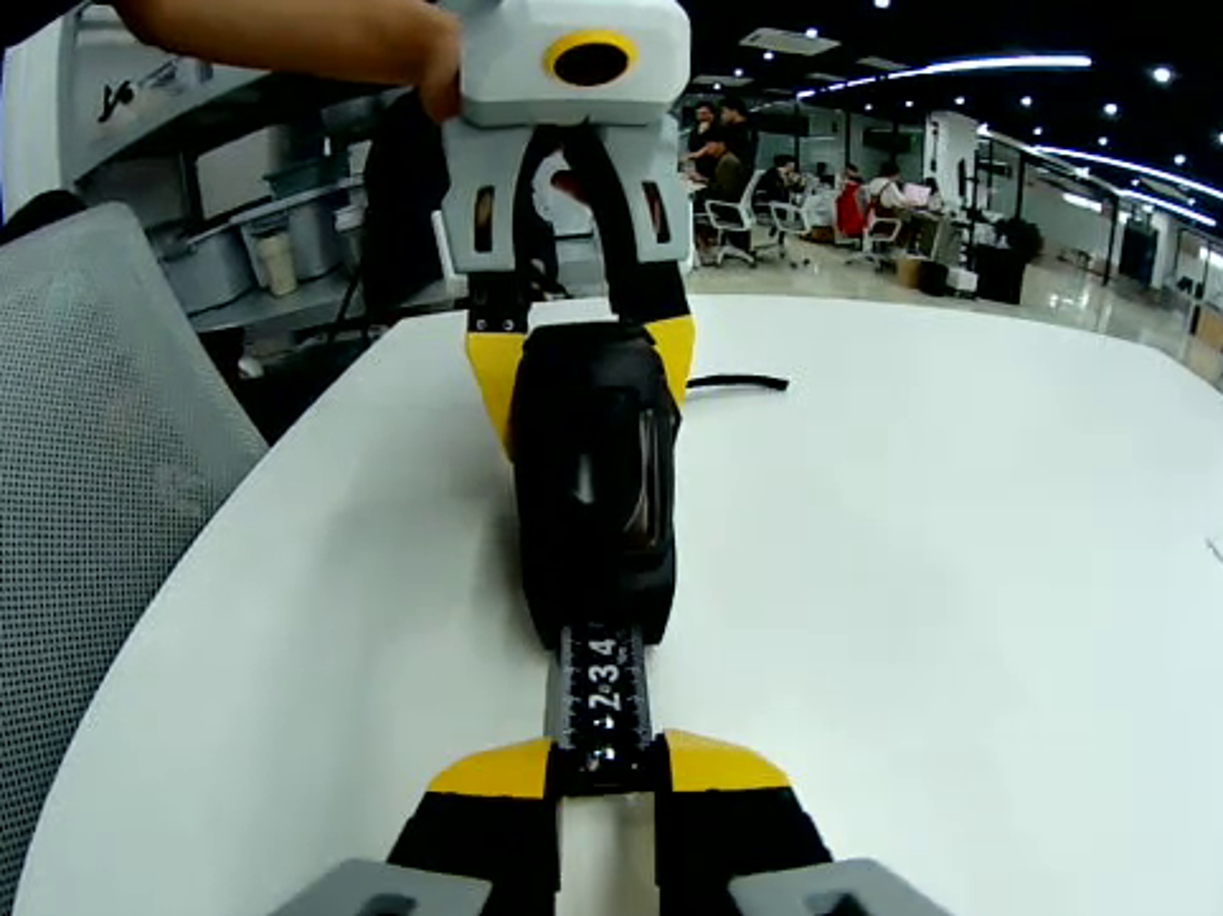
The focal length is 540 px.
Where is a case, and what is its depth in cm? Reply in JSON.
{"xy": [592, 458], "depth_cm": 13.8}
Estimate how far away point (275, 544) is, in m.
0.210
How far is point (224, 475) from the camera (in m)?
0.267
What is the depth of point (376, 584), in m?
0.190
